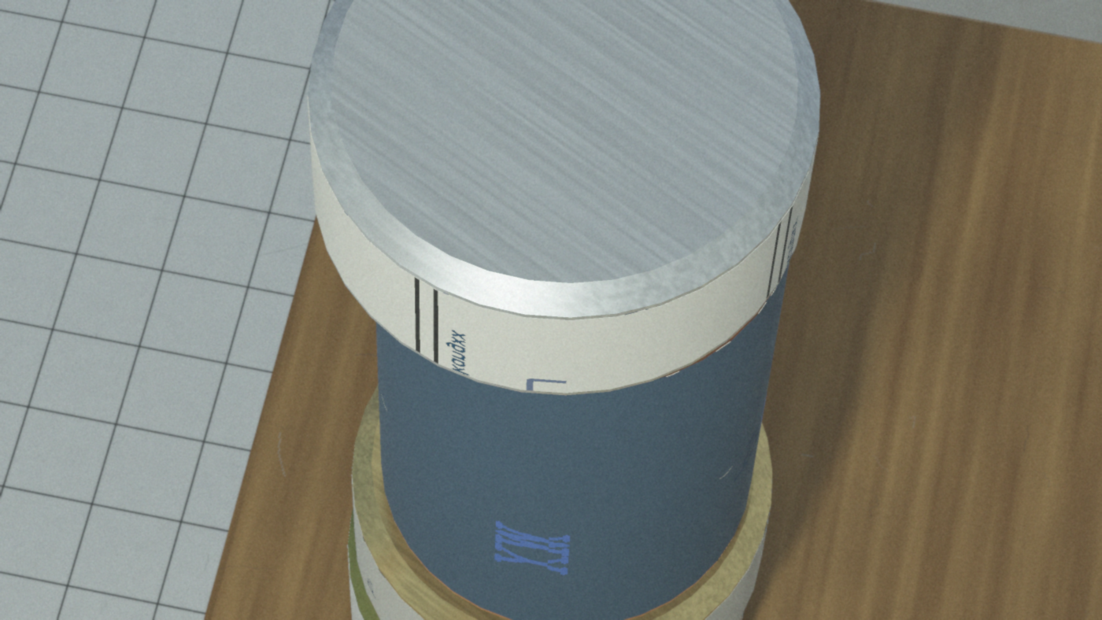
### Which is the more distant of the can at (562, 177) and pixel (801, 5)?
Pixel (801, 5)

### Looking at this photo, what's the depth of pixel (653, 160)?
Roughly 574 millimeters

### how far between pixel (801, 5) and the can at (562, 177)
Roughly 287 millimeters

### Please tell me the depth of pixel (546, 445) as seen from the camera.
Roughly 618 millimeters

